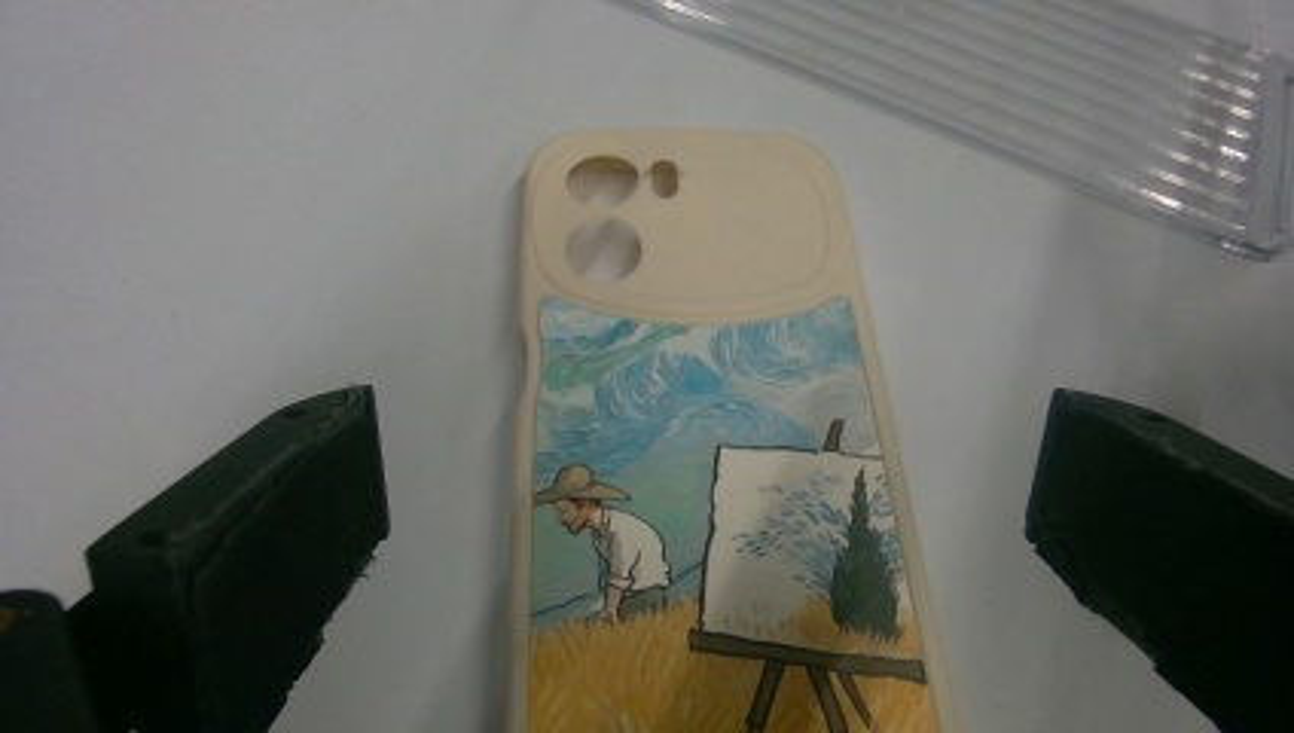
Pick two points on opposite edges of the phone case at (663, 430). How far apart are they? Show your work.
True span ≈ 8.1 cm
Endpoints: (520, 430), (892, 430)
Span in the image = 892 - 520 = 372 px
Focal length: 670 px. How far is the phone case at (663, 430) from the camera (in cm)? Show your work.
Distance from the camera = focal length · true span / span in the image = 670 · 8.1 / 372 = 14.6 cm
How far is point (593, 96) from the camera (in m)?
0.195
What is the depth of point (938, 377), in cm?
16.3
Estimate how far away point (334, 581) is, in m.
0.075
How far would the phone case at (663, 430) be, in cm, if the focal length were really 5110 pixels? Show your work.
Distance from the camera = focal length · true span / span in the image = 5110 · 8.1 / 372 = 111.3 cm
